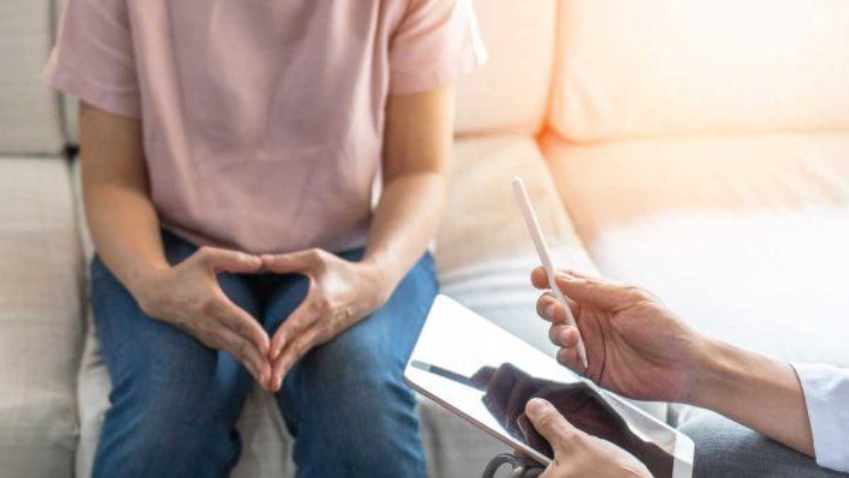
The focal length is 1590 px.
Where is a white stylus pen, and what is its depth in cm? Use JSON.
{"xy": [545, 258], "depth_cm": 130.1}
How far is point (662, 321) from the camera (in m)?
1.359
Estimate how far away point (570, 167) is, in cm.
189.3
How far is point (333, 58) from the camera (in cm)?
148.3
